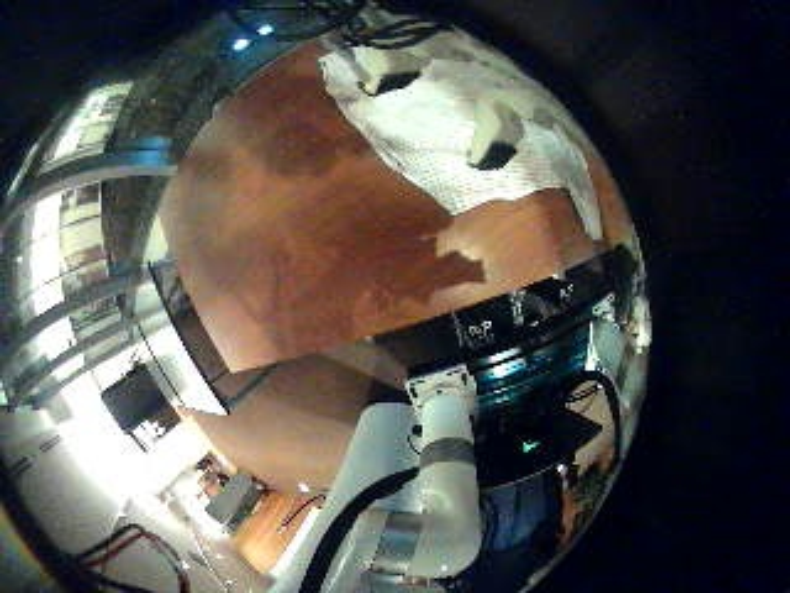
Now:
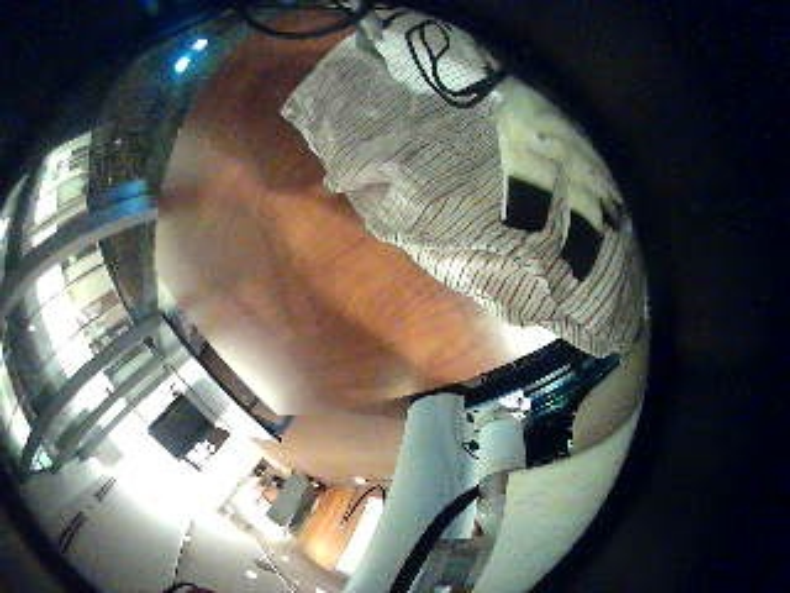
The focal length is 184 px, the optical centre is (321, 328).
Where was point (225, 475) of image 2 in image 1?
[170, 461]
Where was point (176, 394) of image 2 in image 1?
[136, 363]
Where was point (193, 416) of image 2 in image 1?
[149, 391]
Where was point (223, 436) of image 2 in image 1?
[174, 420]
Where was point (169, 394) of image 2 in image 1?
[128, 362]
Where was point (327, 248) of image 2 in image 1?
[306, 200]
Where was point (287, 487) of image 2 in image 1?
[230, 485]
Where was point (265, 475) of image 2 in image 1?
[210, 471]
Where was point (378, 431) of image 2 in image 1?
[328, 435]
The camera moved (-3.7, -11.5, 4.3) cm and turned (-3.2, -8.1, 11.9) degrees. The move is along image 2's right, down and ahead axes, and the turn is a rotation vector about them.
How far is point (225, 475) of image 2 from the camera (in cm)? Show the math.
In image 1: (170, 461)
Lens distortion: too large to triangulate
Depth by eye: about 472.5 cm
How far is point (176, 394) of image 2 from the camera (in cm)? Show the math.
In image 1: (136, 363)
Lens distortion: too large to triangulate
Depth by eye: about 353.2 cm
